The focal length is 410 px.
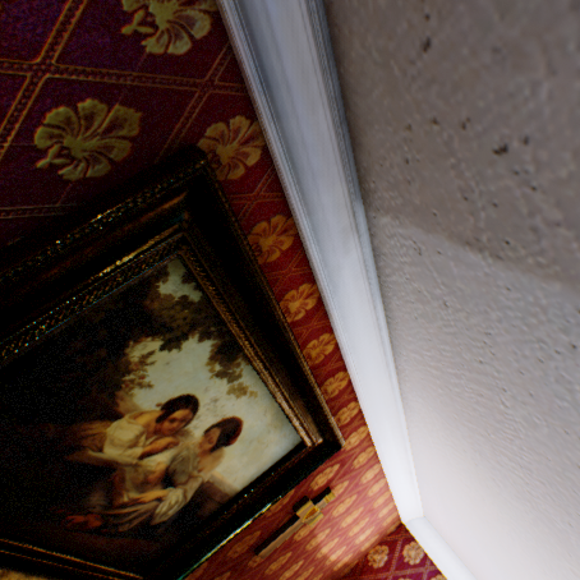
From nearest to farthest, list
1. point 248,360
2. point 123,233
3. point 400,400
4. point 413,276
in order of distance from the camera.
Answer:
point 123,233, point 413,276, point 248,360, point 400,400

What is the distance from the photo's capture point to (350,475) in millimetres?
3025

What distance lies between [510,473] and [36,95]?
205cm

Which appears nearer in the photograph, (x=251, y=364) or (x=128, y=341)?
(x=128, y=341)

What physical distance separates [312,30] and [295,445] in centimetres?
196

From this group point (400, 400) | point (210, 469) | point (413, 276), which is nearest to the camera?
point (413, 276)

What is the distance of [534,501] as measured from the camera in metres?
1.66

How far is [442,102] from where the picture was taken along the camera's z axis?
83 centimetres

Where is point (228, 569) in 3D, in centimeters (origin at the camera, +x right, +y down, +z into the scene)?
(-40, 181, 272)

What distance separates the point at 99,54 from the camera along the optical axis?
2.93ft

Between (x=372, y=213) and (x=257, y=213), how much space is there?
1.28ft

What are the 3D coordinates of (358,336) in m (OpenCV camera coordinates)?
(0.33, 0.22, 1.97)

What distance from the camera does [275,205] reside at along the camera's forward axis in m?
1.36

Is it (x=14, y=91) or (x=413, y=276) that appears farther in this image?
(x=413, y=276)

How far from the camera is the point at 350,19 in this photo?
92cm

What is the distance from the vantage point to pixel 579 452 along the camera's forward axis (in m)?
1.17

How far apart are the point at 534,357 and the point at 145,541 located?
74.4 inches

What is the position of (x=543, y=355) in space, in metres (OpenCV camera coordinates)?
(0.66, 0.17, 1.05)

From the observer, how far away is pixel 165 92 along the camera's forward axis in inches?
39.4

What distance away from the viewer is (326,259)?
5.14 feet

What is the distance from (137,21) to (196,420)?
1.38 m

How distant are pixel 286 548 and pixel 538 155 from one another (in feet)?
10.7

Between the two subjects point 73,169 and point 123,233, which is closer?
point 73,169
